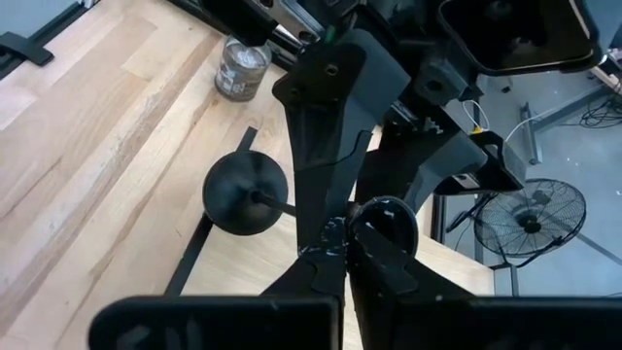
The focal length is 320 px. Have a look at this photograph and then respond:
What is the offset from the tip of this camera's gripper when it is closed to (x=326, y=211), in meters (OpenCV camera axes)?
(-0.006, -0.006, 0.008)

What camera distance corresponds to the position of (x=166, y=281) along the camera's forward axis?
1.318ft

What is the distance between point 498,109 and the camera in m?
2.749

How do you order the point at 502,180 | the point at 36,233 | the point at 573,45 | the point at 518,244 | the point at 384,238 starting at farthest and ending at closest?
the point at 518,244 > the point at 36,233 > the point at 502,180 > the point at 573,45 > the point at 384,238

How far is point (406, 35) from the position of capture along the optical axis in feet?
0.427

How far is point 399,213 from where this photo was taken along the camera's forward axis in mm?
124

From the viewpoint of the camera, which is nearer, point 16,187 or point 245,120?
point 16,187

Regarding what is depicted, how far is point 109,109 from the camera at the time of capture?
0.454 metres

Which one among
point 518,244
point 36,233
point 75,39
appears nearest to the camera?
point 36,233

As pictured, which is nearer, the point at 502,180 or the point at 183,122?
the point at 502,180

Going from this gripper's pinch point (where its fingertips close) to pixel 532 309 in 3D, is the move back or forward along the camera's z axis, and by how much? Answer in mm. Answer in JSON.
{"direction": "back", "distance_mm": 74}

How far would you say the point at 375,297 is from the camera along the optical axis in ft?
0.233

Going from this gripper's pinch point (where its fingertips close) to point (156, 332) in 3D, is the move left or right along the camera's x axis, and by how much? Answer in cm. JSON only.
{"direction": "left", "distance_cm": 2.9}

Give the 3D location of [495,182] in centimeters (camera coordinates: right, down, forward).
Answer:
(10.2, 0.3, 17.5)

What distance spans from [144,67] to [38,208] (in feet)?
0.846

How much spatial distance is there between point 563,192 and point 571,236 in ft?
0.942

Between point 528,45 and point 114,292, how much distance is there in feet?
1.469

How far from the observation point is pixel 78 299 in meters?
0.355

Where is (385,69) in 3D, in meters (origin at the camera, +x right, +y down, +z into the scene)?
(0.026, -0.039, 0.115)

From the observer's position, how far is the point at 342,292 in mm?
62

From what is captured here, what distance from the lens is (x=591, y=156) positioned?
324.1 centimetres

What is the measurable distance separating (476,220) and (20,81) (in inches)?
81.38

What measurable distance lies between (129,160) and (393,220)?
429mm

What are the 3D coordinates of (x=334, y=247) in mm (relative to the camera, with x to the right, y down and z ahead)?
(6, 18, 82)

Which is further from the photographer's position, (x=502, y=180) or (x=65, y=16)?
(x=65, y=16)

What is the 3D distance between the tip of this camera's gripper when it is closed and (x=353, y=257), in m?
0.021

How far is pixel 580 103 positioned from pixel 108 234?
10.429 ft
